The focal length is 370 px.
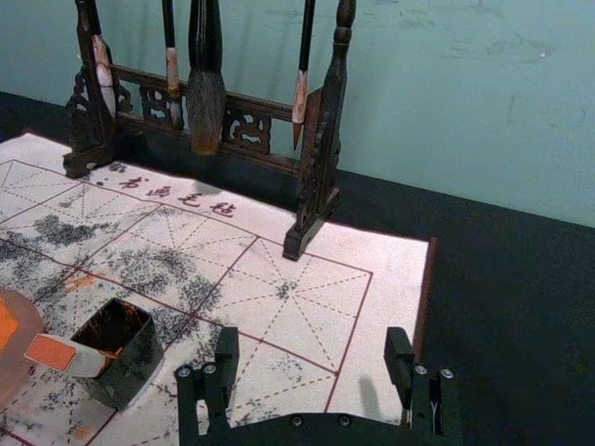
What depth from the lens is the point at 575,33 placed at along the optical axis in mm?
311

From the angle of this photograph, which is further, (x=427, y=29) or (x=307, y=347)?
(x=427, y=29)

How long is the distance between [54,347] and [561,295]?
1.101 ft

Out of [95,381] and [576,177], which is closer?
[95,381]

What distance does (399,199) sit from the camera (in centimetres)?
39.5

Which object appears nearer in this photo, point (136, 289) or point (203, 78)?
point (136, 289)

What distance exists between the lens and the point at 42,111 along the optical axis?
52.1 centimetres

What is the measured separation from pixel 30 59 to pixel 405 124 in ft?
1.76

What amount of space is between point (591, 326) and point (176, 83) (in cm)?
37.3

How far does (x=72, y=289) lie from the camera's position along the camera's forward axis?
25.2cm

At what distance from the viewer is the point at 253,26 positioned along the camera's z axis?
39.8 cm

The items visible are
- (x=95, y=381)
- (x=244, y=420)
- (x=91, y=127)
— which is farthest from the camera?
(x=91, y=127)

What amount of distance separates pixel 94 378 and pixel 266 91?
1.159ft

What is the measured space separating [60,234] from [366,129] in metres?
0.32

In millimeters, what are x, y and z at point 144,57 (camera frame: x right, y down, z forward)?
(-192, -212, 463)

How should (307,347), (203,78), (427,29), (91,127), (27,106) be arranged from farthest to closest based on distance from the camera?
(27,106) → (91,127) → (427,29) → (203,78) → (307,347)

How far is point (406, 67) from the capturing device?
365 millimetres

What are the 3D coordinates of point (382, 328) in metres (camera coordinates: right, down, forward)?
(0.059, 0.071, 0.246)

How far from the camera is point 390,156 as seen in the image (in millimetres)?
415

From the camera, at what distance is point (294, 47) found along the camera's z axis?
0.39 meters

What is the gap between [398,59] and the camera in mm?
364

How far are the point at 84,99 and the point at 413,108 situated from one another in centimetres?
33.3

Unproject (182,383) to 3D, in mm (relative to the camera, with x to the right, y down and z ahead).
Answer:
(-40, 57, 130)
